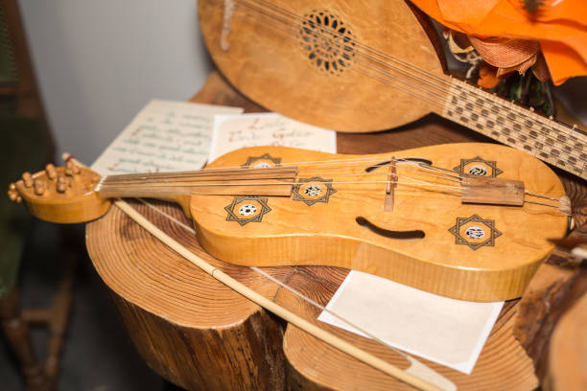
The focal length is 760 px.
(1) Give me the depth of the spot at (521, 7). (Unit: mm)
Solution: Somewhere near 872 mm.
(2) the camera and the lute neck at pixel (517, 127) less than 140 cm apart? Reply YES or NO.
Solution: YES
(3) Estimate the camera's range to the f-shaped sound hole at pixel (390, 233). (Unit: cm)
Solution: I'd estimate 90.1 cm.
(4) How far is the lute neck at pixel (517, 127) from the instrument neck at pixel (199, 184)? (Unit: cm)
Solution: Approximately 39.7 cm.
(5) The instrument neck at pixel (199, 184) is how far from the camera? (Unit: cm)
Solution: 93.8 cm or so.
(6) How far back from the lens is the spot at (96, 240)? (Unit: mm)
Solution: Roughly 976 mm.
